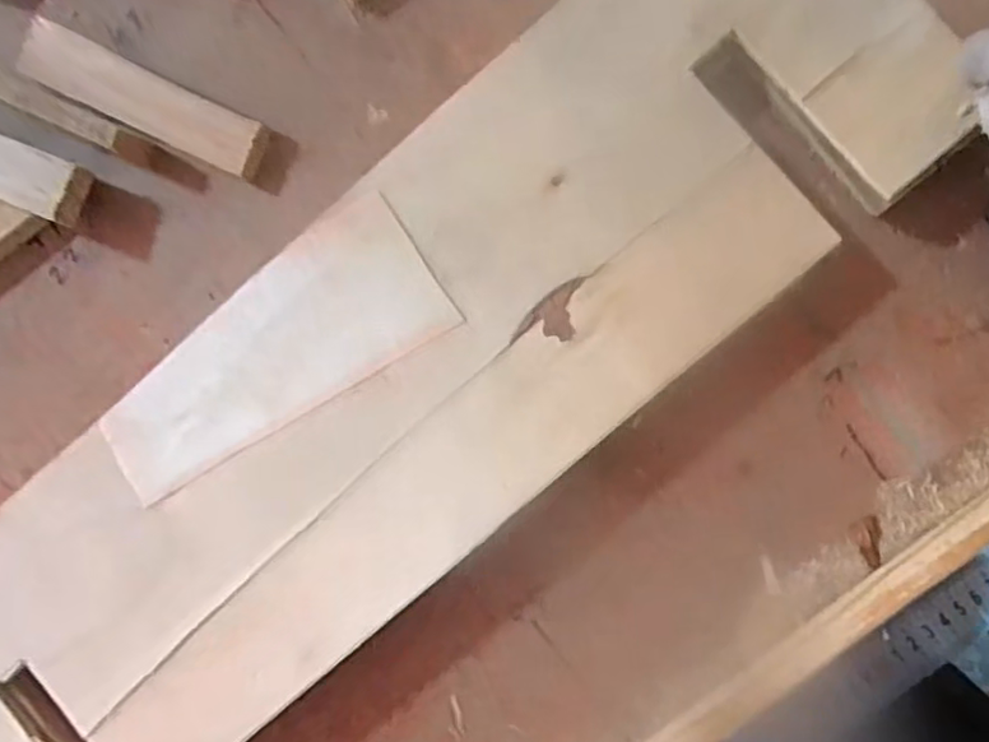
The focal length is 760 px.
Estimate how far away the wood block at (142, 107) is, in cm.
46.4
